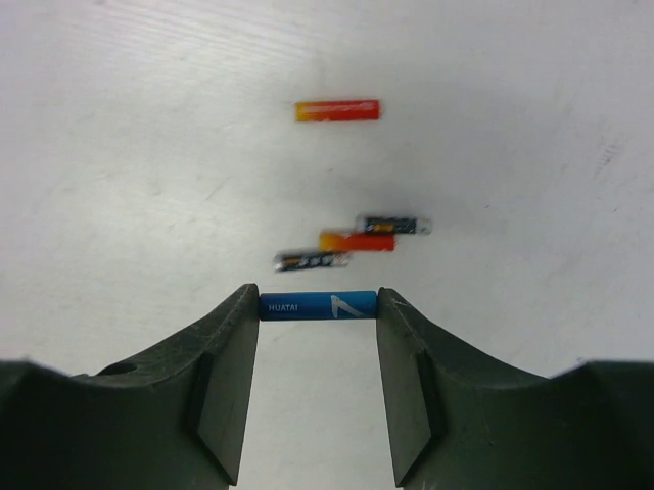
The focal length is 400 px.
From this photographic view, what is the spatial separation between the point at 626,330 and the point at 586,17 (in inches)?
7.72

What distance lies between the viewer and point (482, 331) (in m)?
0.261

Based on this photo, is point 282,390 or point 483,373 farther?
point 282,390

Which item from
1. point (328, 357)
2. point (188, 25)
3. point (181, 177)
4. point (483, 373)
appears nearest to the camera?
point (483, 373)

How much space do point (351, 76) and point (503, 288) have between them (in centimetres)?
15.7

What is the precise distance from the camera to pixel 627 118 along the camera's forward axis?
21.6 centimetres

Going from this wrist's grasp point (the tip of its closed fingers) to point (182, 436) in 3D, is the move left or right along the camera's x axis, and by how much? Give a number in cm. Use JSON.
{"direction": "left", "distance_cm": 2.1}

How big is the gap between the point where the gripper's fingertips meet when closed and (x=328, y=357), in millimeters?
129

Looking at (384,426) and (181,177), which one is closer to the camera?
(181,177)

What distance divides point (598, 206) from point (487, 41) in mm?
117

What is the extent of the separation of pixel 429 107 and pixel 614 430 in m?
0.201

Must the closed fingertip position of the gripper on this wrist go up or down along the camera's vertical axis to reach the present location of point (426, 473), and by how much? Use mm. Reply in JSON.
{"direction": "down", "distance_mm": 26}

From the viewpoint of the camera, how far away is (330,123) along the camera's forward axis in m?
0.212

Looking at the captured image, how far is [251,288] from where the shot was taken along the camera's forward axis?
5.43 inches

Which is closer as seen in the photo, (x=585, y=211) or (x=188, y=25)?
(x=188, y=25)

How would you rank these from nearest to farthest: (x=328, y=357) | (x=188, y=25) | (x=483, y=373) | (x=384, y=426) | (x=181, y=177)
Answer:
(x=483, y=373)
(x=188, y=25)
(x=181, y=177)
(x=328, y=357)
(x=384, y=426)

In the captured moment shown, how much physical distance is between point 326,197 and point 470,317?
0.122m

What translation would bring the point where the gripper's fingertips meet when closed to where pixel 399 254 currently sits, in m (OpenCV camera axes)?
(0.047, -0.012, 0.091)

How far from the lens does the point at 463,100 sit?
0.210 metres

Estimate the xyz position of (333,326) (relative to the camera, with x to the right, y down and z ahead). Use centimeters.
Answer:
(0.6, 5.2, 25.6)

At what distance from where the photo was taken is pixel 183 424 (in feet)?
0.220

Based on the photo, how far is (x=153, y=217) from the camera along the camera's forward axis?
0.745 feet

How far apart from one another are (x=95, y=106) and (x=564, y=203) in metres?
0.263

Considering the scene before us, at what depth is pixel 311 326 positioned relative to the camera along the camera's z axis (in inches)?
10.06

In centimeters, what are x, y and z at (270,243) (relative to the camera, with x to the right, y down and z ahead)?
(-3.2, 0.0, 23.5)

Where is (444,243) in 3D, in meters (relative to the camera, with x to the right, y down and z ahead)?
(0.070, 0.000, 0.238)

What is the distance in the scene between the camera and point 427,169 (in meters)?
0.222
